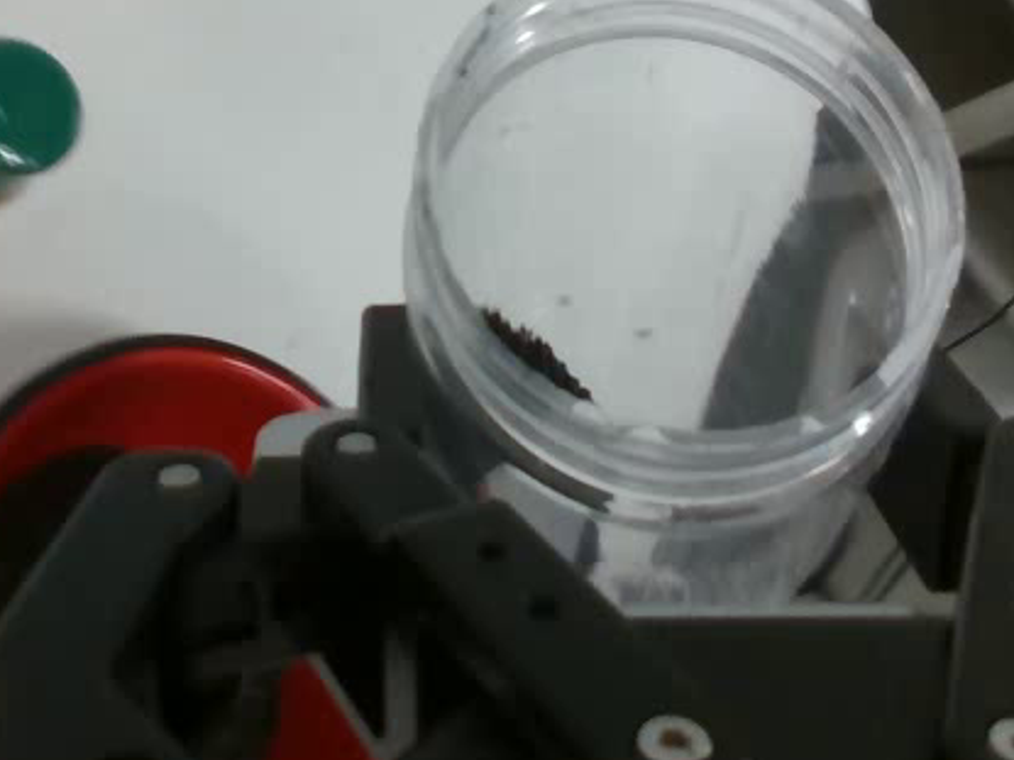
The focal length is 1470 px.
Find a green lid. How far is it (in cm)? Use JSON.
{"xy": [10, 111], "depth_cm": 37.5}
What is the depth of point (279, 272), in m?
0.533
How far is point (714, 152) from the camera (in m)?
0.186
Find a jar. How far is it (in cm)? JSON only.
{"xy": [629, 208], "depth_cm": 18.7}
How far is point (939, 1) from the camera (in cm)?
141.9
